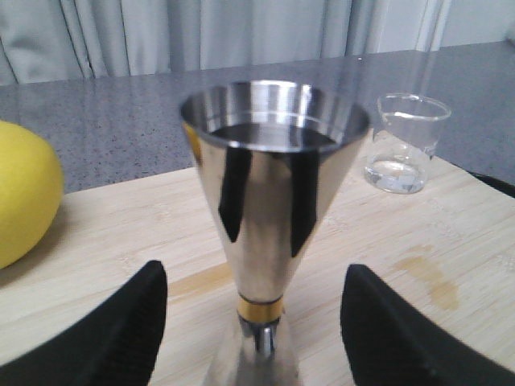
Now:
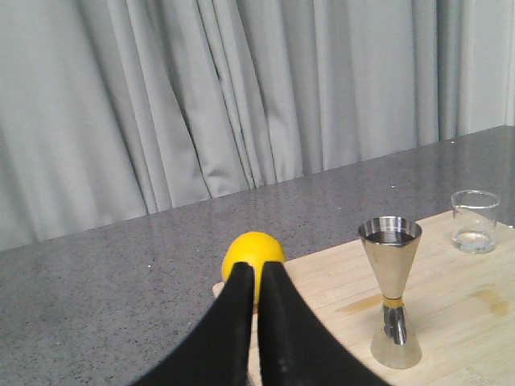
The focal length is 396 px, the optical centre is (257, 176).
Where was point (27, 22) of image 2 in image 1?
out of view
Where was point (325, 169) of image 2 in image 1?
[203, 67]
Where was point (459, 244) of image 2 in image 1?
[375, 178]
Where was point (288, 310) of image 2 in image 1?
on the gripper
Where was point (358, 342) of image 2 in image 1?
[181, 372]
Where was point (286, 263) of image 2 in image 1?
[86, 192]
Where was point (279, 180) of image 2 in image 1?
[134, 72]
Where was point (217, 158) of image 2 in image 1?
[24, 17]
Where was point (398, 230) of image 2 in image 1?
[299, 122]
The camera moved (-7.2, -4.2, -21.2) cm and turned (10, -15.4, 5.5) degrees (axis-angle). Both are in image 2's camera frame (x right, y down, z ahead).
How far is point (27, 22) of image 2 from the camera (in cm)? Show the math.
Match in image 1: out of view, so can't triangulate
Depth by eye ≈ 61.2 cm
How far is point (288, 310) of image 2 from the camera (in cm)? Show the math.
Match in image 1: it moves with the camera, so can't triangulate
Depth by eye ≈ 8.6 cm
